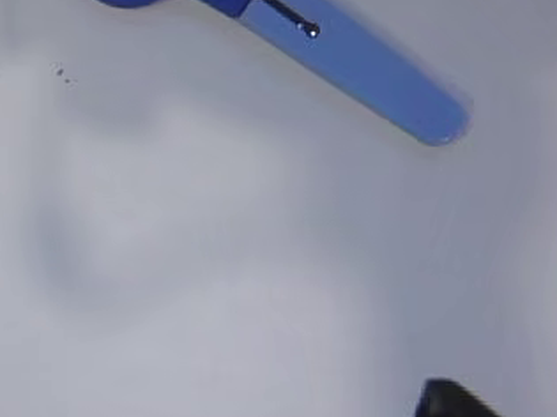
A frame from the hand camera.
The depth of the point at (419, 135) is 24.7 cm.
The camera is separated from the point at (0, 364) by 25.9 cm.
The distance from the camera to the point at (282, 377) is 26.2 cm.
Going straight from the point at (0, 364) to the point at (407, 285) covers 12.5 cm.
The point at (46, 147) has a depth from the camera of 24.9 cm.
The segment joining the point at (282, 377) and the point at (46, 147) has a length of 9.8 cm.
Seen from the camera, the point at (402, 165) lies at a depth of 25.3 cm.
